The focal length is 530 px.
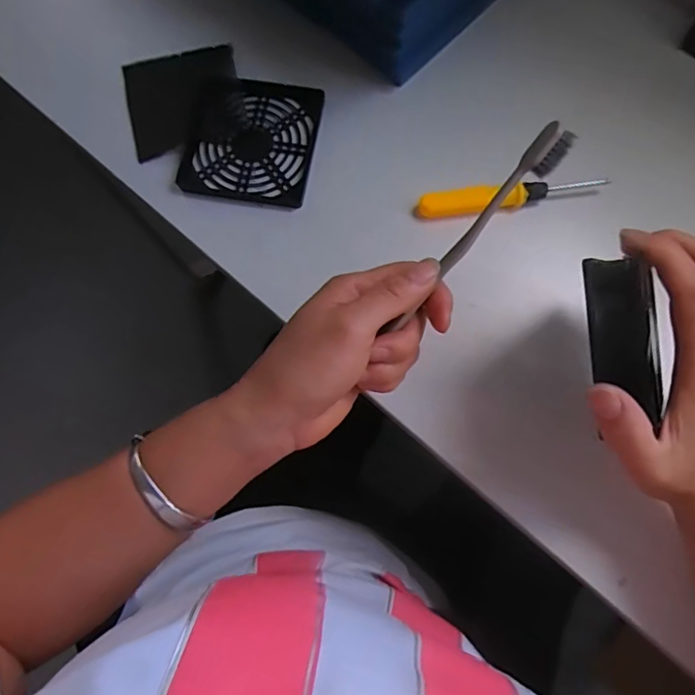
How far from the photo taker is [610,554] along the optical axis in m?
0.339

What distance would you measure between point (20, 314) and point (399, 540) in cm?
115.7

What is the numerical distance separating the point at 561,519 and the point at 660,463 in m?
0.112

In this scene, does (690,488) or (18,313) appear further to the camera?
(18,313)

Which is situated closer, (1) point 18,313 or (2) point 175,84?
(2) point 175,84

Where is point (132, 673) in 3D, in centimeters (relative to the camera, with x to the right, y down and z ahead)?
(-7.7, 11.7, 19.1)

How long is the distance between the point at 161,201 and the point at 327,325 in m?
0.217

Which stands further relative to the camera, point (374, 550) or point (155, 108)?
point (374, 550)

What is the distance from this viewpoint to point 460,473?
36.9 centimetres

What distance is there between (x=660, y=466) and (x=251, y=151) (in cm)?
34.6

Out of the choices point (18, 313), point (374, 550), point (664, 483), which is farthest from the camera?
point (18, 313)

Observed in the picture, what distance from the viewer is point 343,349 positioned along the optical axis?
0.861 ft

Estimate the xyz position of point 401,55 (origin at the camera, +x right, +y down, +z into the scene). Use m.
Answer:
(0.040, -0.213, 0.389)

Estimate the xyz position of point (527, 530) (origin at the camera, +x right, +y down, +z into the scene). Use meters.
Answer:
(0.120, 0.121, 0.354)

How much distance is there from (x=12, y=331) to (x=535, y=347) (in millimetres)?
1363

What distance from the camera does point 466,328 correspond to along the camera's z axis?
1.232ft

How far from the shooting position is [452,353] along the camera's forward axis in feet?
1.234

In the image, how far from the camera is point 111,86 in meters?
0.473

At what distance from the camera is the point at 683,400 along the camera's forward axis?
0.256m

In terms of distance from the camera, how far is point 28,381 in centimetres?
121.0

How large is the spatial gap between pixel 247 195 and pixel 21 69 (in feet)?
0.753

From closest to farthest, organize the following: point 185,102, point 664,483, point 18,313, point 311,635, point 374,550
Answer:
point 311,635
point 664,483
point 185,102
point 374,550
point 18,313

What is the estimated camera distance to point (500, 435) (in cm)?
36.8
